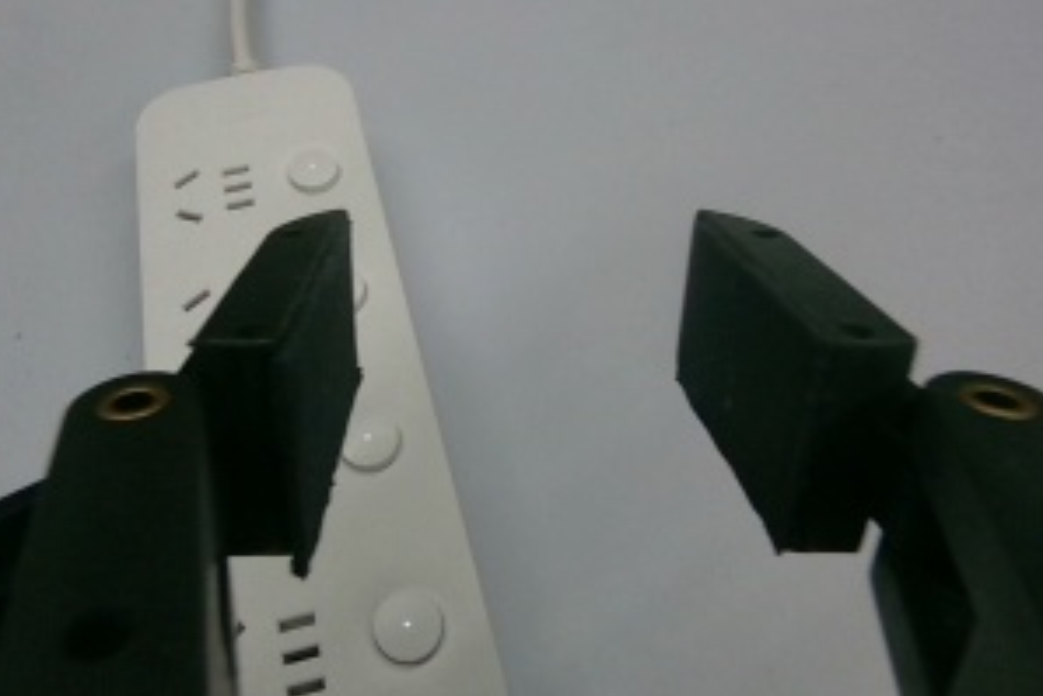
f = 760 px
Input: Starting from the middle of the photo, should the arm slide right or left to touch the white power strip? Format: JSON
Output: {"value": "left"}
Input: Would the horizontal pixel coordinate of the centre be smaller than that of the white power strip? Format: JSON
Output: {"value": "no"}
